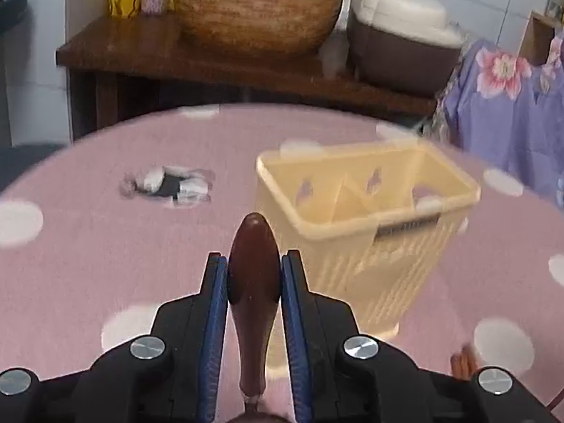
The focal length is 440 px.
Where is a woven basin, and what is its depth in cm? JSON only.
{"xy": [239, 10], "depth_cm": 80.5}
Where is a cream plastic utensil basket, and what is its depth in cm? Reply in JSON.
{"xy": [382, 223], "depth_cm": 23.2}
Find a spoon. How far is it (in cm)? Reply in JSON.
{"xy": [251, 287], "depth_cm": 11.6}
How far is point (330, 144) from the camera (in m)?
0.616
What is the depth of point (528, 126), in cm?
81.0
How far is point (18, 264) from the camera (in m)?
0.346
